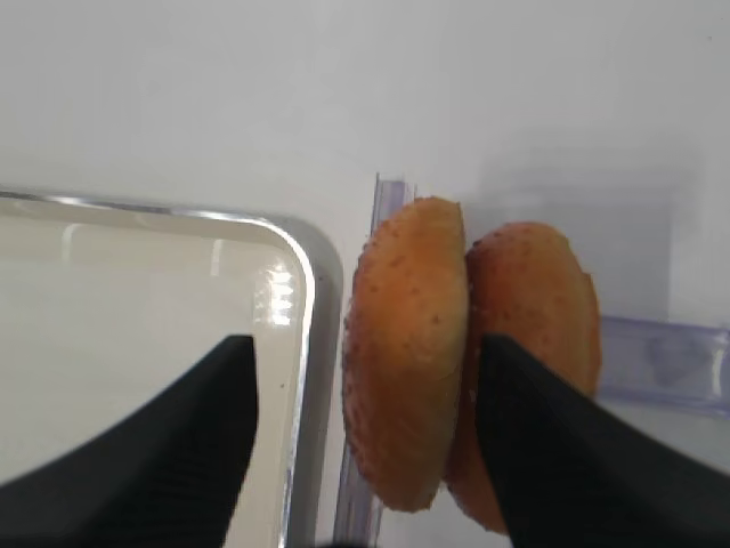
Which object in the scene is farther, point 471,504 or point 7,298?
point 7,298

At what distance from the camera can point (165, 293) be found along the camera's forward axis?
0.25 m

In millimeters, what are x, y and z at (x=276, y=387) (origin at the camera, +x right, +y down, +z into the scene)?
(-40, 57, 243)

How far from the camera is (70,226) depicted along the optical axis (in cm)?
25.5

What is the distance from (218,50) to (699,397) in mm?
250

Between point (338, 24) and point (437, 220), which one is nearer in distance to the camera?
point (437, 220)

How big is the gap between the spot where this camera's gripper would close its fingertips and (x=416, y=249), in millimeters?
36

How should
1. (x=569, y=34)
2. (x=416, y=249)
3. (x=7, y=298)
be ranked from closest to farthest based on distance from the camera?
1. (x=416, y=249)
2. (x=569, y=34)
3. (x=7, y=298)

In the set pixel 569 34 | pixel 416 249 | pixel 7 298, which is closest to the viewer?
pixel 416 249

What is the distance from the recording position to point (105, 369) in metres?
0.25

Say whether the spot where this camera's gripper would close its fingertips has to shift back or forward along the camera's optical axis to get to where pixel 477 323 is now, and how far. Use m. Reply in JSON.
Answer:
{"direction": "forward", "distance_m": 0.030}

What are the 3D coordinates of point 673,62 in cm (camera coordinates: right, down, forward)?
(12.3, -7.8, 22.6)

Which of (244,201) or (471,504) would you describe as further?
(244,201)

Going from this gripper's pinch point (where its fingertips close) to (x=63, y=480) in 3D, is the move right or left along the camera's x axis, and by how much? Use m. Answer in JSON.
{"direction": "left", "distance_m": 0.036}

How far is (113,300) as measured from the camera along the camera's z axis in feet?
0.83

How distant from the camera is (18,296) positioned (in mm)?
257

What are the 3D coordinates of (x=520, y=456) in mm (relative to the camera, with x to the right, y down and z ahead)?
(23, 30, 83)

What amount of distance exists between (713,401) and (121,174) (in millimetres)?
269

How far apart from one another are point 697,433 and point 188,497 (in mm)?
220

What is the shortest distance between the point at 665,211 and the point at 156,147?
0.720ft

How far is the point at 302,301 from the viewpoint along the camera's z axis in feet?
0.80

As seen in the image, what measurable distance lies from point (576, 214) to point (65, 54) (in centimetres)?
24.1

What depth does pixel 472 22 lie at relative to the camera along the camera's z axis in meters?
0.24

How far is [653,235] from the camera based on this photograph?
0.23 meters

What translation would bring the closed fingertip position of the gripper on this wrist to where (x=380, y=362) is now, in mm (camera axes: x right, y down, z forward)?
(3, 1, 13)

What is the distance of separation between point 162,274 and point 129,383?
0.166ft

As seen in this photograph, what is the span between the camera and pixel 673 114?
0.740ft
